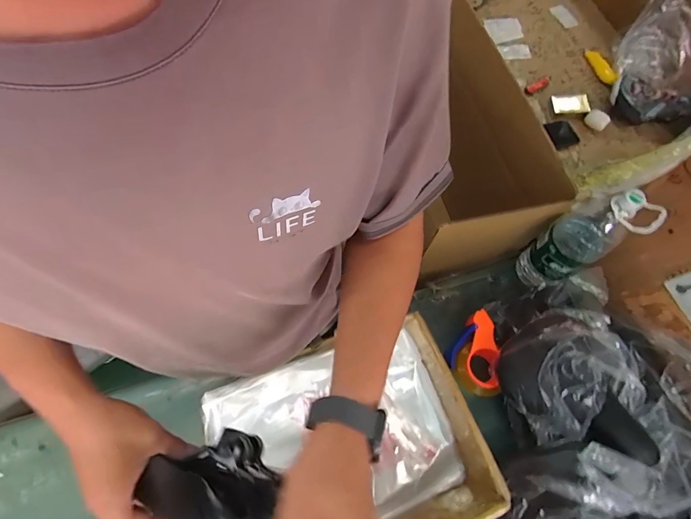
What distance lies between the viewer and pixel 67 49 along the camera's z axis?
13.9 centimetres

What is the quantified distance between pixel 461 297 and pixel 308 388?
0.403 m

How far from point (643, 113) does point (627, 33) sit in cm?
26.9

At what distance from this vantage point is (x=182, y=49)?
0.154 metres

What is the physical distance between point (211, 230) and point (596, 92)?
1117mm

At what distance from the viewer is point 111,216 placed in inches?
7.58

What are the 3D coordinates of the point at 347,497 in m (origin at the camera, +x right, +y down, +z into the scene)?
(0.001, 0.173, 0.262)

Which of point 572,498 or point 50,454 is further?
point 50,454

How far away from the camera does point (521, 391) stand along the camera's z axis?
23.96 inches

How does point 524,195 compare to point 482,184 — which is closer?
point 524,195

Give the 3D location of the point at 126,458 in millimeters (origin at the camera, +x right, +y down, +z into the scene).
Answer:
(-210, 191, 345)

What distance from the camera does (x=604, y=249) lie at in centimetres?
62.5

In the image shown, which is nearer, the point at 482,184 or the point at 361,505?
the point at 361,505

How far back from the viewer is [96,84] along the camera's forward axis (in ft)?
0.487

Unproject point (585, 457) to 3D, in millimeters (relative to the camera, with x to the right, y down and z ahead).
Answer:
(326, 269, 490)

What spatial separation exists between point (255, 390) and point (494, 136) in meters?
0.813

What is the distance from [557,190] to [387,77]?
24.94 inches

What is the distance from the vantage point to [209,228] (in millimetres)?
217

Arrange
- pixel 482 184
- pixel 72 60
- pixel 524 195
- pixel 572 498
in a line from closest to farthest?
pixel 72 60, pixel 572 498, pixel 524 195, pixel 482 184

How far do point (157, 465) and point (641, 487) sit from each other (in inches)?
24.01

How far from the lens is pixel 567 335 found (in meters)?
0.590

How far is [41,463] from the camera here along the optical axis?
2.232 ft

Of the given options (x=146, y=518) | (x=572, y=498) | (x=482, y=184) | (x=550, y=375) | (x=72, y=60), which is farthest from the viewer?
(x=482, y=184)
